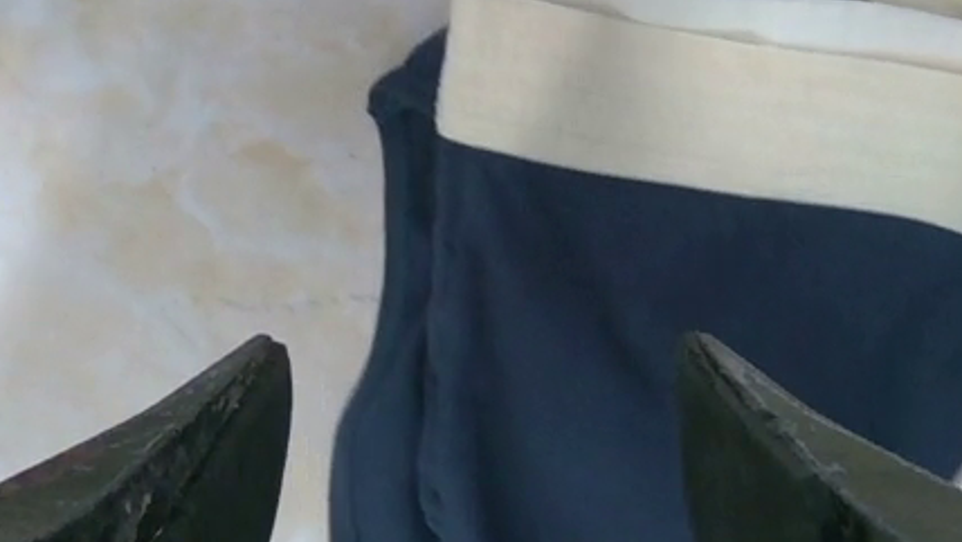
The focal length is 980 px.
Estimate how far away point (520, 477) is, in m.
0.235
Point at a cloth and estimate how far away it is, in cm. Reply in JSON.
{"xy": [790, 129], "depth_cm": 22.2}
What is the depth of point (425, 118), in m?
0.241
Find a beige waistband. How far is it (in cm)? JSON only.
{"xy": [960, 106], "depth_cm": 20.2}
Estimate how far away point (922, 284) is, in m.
0.214
